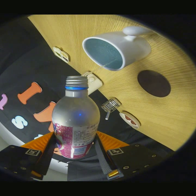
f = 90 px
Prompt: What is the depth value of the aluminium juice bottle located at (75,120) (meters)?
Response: 0.090 meters

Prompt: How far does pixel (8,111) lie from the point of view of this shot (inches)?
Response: 22.5 inches

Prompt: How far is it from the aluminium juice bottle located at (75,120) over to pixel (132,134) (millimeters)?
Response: 1099 millimeters

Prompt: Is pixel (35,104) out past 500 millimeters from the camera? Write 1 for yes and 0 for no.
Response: 1

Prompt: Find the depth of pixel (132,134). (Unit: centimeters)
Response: 96.6 centimeters

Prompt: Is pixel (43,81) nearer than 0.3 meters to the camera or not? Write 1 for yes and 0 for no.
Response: 0

